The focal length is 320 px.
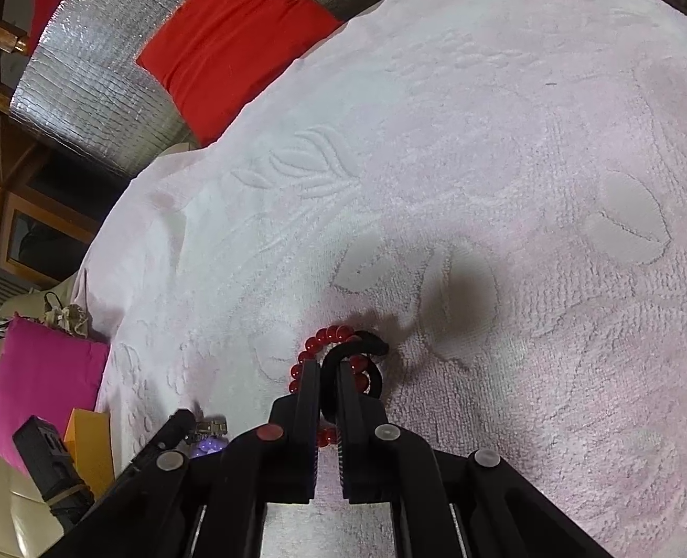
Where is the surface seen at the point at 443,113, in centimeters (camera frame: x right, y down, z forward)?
(6.9, -11.2, 19.1)

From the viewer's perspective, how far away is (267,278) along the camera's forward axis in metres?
0.230

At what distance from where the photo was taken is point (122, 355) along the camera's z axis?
398 mm

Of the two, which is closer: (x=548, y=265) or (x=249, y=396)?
(x=548, y=265)

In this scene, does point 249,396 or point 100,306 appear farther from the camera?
point 100,306

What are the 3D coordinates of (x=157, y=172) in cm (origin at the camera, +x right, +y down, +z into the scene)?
(-34.7, -20.5, 51.3)

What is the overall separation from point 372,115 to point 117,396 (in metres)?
0.489

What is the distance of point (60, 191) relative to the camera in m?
0.670

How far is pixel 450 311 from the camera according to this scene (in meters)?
0.144

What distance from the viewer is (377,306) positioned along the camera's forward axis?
0.167 metres

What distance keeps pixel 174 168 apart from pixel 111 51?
0.498 meters

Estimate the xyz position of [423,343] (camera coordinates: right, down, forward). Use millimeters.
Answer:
(38, 30, 146)

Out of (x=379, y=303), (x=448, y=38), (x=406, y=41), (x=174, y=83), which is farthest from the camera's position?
(x=174, y=83)

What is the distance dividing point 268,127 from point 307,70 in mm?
112

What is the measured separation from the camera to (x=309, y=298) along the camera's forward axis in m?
0.196

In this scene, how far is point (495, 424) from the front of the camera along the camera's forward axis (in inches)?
4.44

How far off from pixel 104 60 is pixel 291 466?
1000mm

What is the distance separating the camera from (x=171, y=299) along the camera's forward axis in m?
0.341

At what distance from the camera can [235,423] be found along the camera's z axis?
0.655 ft

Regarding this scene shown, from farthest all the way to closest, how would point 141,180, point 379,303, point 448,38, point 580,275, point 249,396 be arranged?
point 141,180
point 448,38
point 249,396
point 379,303
point 580,275

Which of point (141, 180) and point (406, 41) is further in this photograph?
point (141, 180)

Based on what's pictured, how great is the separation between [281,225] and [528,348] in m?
0.194

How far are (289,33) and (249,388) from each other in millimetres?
624
